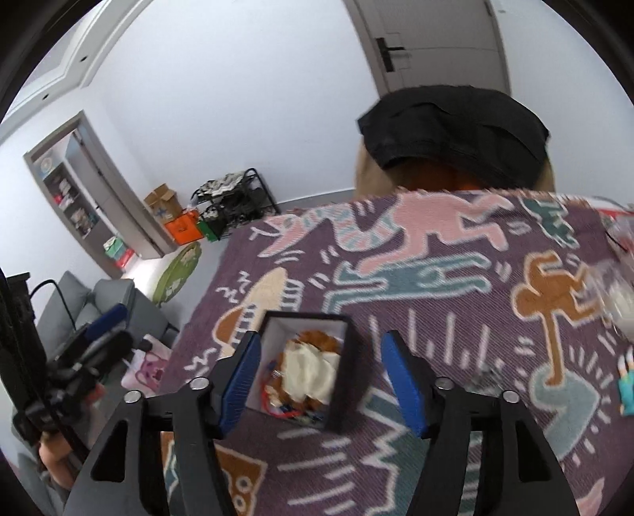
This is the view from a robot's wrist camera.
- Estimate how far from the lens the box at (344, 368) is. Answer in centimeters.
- 22.5cm
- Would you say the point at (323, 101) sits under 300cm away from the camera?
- yes
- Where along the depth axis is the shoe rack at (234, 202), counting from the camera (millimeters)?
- 1813mm
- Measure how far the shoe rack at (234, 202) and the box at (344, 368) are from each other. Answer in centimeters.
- 186.1cm
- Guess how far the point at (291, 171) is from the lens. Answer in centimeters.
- 175.0cm
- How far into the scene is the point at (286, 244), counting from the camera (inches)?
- 17.9in
